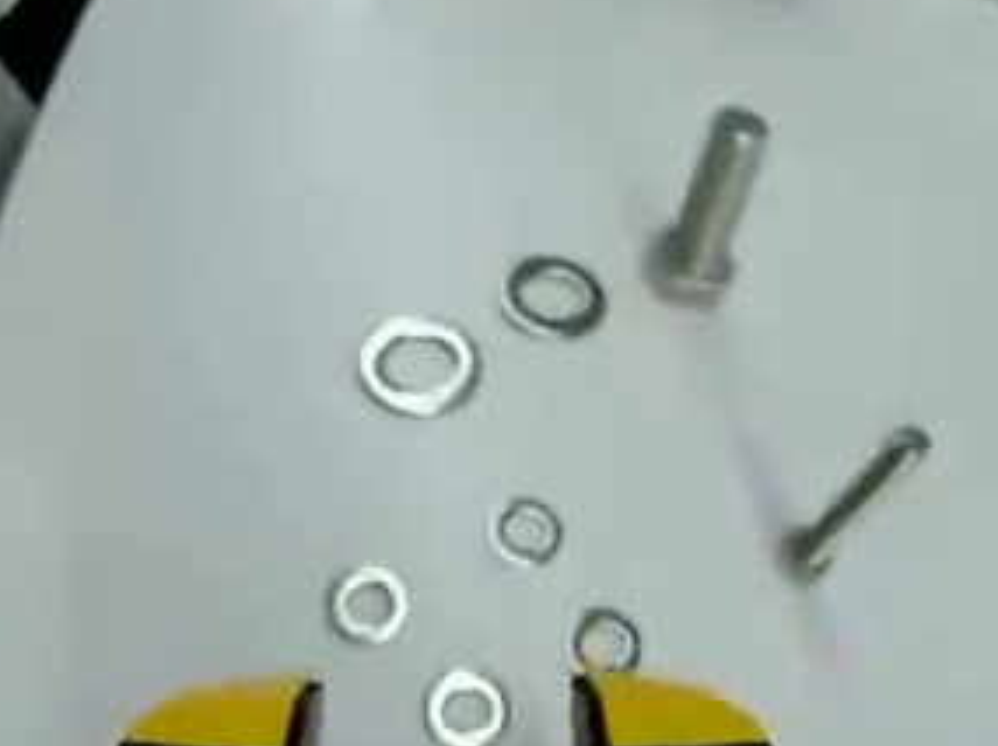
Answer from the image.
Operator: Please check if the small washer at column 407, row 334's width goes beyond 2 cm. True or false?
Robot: True.
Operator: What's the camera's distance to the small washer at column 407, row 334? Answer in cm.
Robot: 22.1
